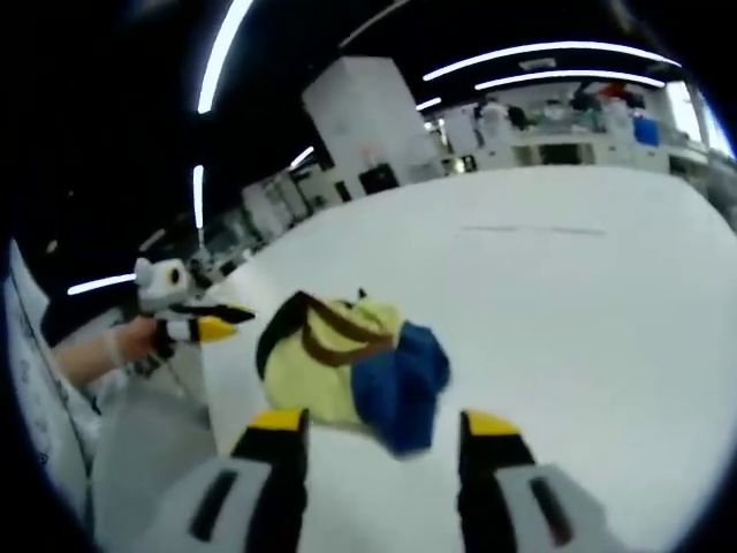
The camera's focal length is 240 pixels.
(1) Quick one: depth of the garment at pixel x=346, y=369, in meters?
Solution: 0.225m.
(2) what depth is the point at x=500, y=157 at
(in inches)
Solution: 69.4in.
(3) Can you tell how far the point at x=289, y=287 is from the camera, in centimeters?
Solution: 60.8cm.
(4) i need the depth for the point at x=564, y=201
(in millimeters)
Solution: 386mm.
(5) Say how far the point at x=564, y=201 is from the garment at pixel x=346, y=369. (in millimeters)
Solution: 549mm.
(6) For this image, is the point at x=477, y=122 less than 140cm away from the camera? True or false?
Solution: False.
